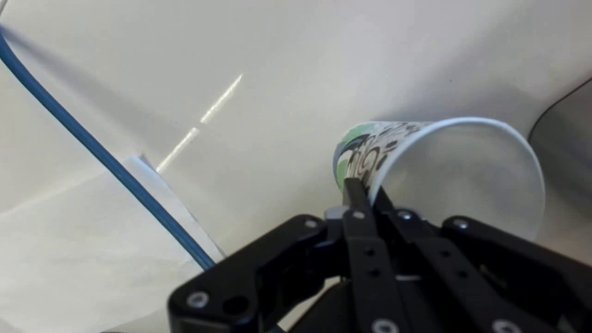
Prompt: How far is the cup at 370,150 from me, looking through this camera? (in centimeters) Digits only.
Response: 18.4

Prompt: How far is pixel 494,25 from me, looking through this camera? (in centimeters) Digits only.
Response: 24.2

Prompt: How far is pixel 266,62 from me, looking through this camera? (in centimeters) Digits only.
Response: 25.4

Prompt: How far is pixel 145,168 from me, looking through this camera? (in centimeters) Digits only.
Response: 30.1

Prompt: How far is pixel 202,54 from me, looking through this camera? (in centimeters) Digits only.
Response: 25.1

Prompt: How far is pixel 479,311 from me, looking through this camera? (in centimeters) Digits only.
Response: 7.3

